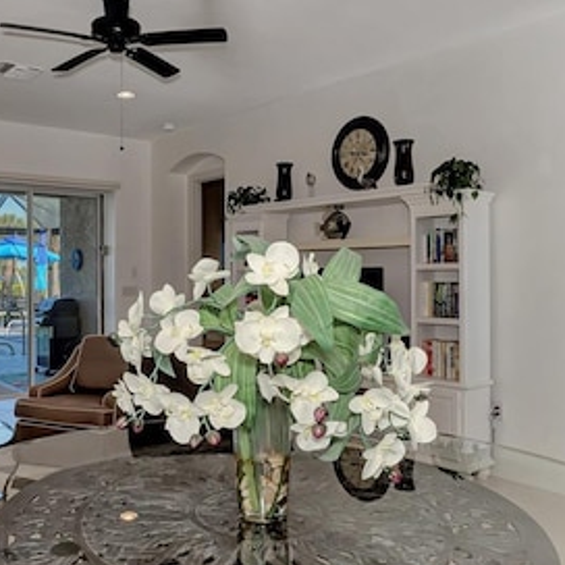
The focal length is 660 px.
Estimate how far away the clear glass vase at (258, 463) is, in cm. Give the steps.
Edges: (259, 403), (267, 524)
Physical size: about 24.1 cm
Apparent size = sqrt((267 - 259)^2 + (524 - 403)^2) = 121 px
Depth = focal length * physical size / apparent size = 660 * 24.1 / 121 = 131.5 cm
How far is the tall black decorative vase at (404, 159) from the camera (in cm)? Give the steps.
Edges: (403, 138), (404, 185)
Physical size: about 31.0 cm
Apparent size = sqrt((404 - 403)^2 + (185 - 138)^2) = 47 px
Depth = focal length * physical size / apparent size = 660 * 31.0 / 47 = 435.3 cm
